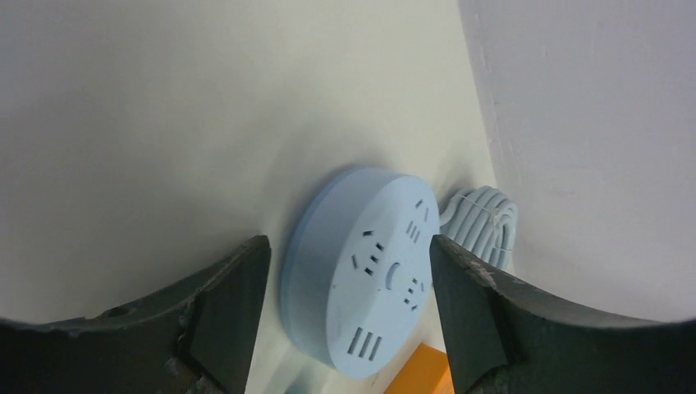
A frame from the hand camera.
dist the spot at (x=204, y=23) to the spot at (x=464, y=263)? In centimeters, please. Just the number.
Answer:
11.4
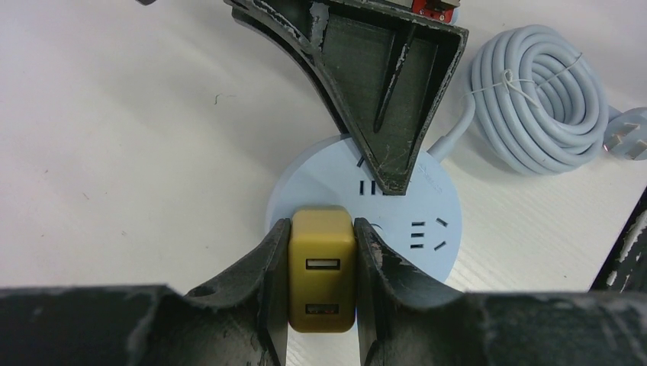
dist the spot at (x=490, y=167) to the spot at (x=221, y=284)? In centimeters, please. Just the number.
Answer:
23.4
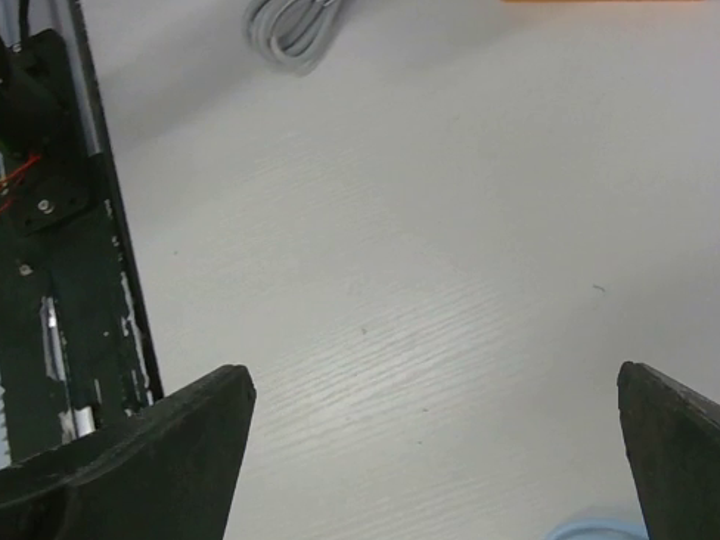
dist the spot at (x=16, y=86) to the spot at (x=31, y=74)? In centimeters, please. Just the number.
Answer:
8.6
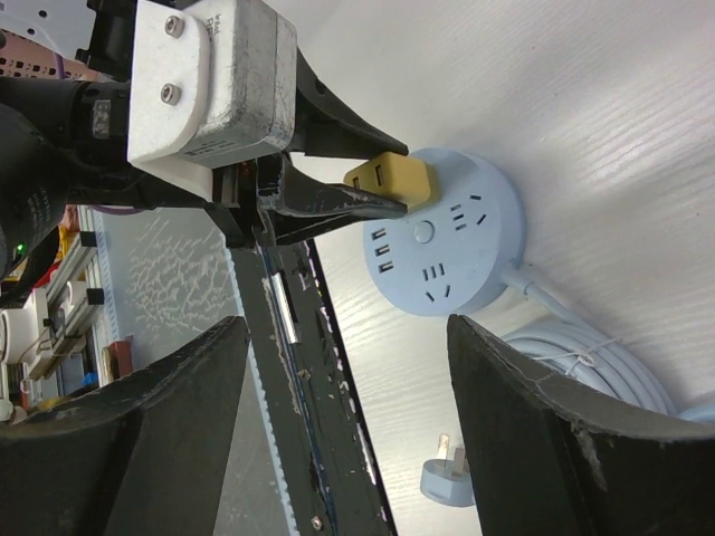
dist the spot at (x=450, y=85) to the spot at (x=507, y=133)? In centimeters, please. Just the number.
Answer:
5.9
